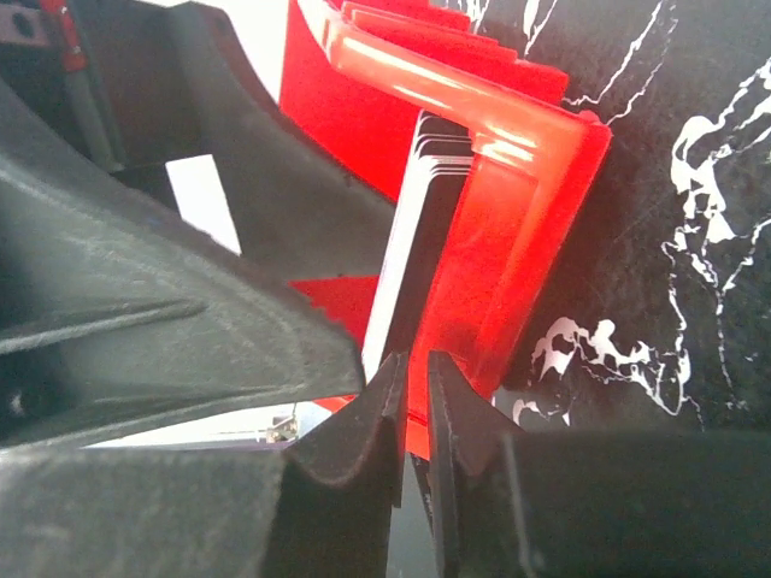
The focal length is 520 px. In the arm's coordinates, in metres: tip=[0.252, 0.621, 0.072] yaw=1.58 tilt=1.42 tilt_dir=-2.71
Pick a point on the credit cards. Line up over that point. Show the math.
Credit cards: pixel (412, 217)
Where the gripper would land: (417, 361)
Offset right in the image ≈ 0.019 m
Offset up in the image ≈ 0.035 m
Image right, in the arm's axes = (cos(yaw), sin(yaw)) = (cos(1.58), sin(1.58)) = (-0.009, 1.000)
Image up, in the arm's axes = (-sin(yaw), cos(yaw)) = (-1.000, -0.009)
Move = offset right × image right + offset up × image up = 0.019 × (-0.009, 1.000) + 0.035 × (-1.000, -0.009) = (-0.035, 0.019) m
New position = tip + move = (0.252, 0.621) + (-0.035, 0.019) = (0.217, 0.640) m
Distance to move = √((-0.035)² + 0.019²) = 0.040 m
Already lined up (within 0.02 m)? 0.040 ≥ 0.02, so no
